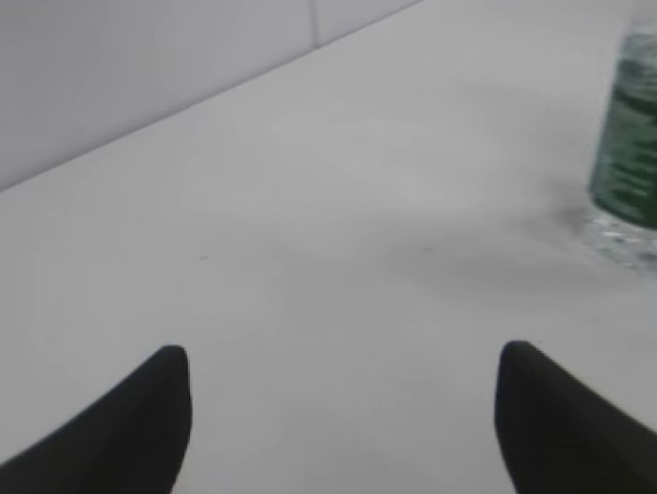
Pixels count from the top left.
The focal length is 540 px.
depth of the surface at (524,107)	38 cm
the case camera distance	not in view
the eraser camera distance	no eraser in this image
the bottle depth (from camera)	22 cm
